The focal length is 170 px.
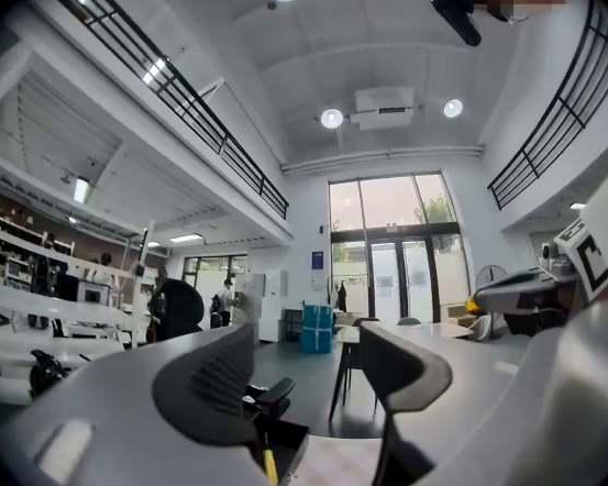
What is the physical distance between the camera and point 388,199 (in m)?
4.403

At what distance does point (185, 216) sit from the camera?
3261mm

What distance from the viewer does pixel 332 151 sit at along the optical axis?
196.72 inches

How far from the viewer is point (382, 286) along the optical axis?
150.43 inches

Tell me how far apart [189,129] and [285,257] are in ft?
11.816

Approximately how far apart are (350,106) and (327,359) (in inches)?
236.26

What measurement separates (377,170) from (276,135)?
10.594 feet

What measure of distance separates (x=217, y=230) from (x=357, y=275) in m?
3.851

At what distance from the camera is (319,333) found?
113.32 inches

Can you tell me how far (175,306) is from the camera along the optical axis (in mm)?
538

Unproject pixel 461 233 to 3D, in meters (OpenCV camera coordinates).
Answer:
(4.328, -0.268, 3.491)

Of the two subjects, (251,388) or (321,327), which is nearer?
(251,388)

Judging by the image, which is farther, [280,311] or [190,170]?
[280,311]

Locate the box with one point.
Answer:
(283, 434)

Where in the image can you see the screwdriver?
(267, 462)

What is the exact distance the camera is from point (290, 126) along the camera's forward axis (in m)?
4.508

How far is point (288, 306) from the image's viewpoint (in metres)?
4.067

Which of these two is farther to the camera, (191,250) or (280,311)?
(191,250)

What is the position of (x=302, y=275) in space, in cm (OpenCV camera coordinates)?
(-3.2, 84.6, 425.0)
